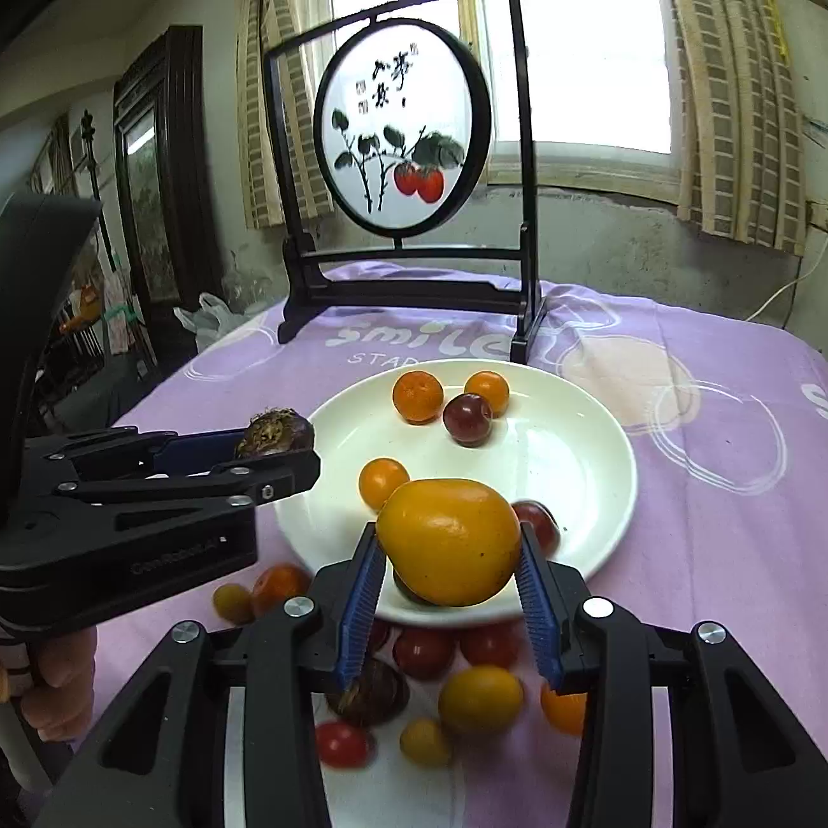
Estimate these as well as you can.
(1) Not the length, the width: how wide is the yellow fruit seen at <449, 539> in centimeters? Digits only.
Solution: 3.8
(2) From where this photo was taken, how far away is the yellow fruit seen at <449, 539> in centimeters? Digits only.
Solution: 9.6
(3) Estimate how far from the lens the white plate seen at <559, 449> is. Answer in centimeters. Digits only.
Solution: 30.2
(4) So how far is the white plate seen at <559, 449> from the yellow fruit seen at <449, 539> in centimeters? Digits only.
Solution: 22.3
